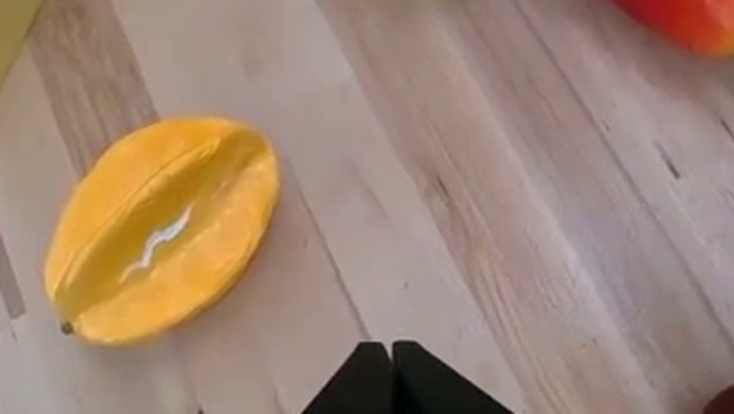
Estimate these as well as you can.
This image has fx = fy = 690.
Q1. Roughly how far is the surface at (467, 359) from the surface at (474, 94) in the actual scene? Answer in mm.
A1. They're about 111 millimetres apart.

Q2. Who is nearer to the camera, the surface at (344, 378) or the surface at (457, 15)?
A2. The surface at (344, 378) is closer to the camera.

Q3. Please estimate how far the surface at (344, 378) lies from the surface at (457, 15). Answer in mm.
A3. It comes to 249 millimetres.

